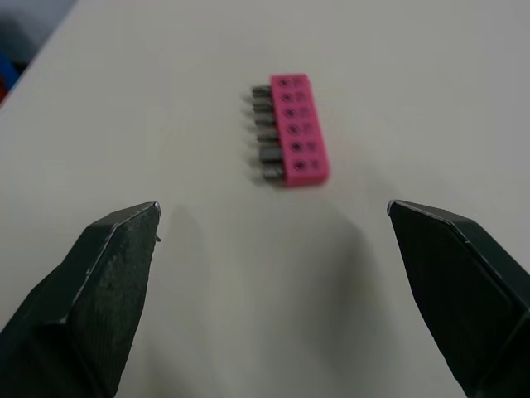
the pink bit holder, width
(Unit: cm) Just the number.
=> 2.6
